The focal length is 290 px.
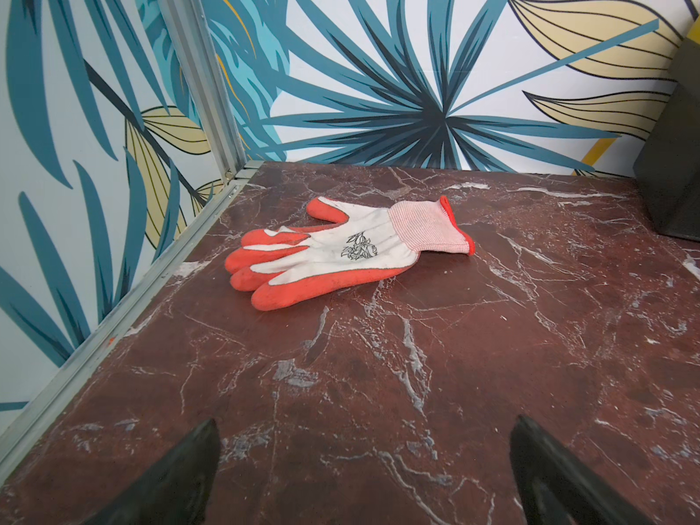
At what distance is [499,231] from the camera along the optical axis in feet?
0.972

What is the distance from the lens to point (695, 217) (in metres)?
0.252

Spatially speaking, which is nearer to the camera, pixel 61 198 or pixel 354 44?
pixel 61 198

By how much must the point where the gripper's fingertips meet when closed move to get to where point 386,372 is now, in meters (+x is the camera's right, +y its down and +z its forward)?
(0.020, 0.020, 0.106)

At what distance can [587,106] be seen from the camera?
347 millimetres

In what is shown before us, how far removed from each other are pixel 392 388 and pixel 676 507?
152 millimetres

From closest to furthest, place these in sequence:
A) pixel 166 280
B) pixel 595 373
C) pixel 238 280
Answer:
1. pixel 595 373
2. pixel 238 280
3. pixel 166 280

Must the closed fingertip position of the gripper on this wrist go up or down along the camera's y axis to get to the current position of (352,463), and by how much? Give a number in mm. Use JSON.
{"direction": "down", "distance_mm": 55}

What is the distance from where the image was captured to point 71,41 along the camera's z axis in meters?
0.265

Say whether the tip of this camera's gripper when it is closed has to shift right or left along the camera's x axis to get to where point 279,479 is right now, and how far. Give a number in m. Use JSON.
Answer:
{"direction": "left", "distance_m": 0.044}

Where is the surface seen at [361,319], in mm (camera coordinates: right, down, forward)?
(10, 42, 233)

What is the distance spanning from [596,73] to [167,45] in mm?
507

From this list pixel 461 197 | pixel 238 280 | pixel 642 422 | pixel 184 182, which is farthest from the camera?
pixel 184 182

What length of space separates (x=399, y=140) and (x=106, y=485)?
0.426 m

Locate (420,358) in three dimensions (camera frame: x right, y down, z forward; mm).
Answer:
(50, 64, 207)

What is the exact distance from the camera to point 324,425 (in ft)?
0.594

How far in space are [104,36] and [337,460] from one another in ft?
1.312

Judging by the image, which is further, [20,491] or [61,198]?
[61,198]

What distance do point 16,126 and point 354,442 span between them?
1.066 ft

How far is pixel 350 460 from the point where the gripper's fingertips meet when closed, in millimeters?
90

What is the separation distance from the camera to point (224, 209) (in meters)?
0.357

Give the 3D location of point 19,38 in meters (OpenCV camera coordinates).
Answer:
(-0.246, -0.157, 0.233)

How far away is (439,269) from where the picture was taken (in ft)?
0.869

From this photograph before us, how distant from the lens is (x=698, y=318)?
0.212m

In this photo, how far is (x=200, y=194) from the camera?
437 mm

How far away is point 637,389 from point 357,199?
0.287 m
